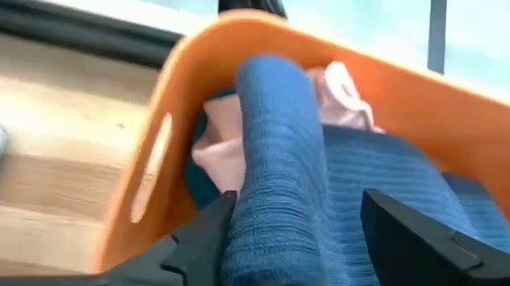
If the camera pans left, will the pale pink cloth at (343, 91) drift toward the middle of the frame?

no

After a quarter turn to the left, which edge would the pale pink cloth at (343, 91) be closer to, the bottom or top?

top

